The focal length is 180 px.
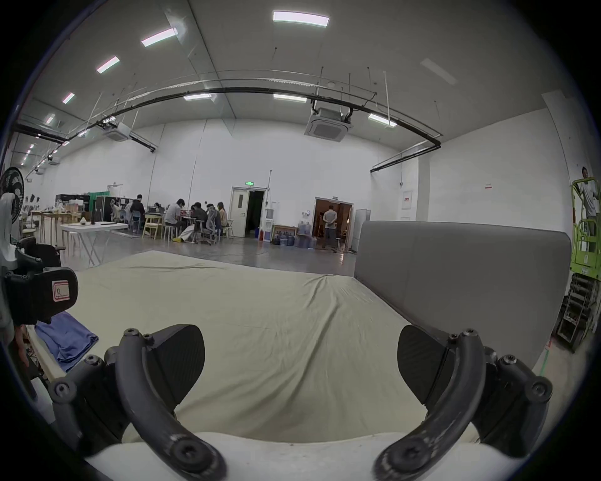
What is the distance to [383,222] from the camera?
112.3 centimetres

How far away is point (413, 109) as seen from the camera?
12.723 ft

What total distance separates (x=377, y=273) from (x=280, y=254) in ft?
13.05

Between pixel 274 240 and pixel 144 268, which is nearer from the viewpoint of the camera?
pixel 144 268

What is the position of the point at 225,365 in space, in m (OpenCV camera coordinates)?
(-0.209, 0.348, 0.389)

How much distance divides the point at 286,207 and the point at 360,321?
21.799 feet

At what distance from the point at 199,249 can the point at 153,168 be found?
6169 millimetres

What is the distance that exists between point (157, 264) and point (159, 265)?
1.15 inches

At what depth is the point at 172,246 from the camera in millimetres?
3726

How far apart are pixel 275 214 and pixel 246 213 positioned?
3.954ft

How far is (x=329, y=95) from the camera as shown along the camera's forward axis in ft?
14.22

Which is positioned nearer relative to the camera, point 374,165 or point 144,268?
point 144,268

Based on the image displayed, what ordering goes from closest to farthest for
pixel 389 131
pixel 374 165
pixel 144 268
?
pixel 144 268 → pixel 389 131 → pixel 374 165

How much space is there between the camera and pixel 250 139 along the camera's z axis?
6577 mm

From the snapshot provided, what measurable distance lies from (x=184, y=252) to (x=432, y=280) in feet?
13.80

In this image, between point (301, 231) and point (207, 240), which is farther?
point (301, 231)

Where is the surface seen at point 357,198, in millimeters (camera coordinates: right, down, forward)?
(2486, -1867, 7388)

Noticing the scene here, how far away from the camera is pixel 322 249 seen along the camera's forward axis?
6934 mm

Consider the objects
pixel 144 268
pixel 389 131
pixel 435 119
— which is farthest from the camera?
pixel 389 131

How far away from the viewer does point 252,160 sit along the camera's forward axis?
6711 mm

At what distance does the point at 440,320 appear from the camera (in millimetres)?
528

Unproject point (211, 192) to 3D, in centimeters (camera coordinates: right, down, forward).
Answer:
(-369.3, -202.6, 665.3)

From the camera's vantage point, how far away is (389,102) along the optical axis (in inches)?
156.97
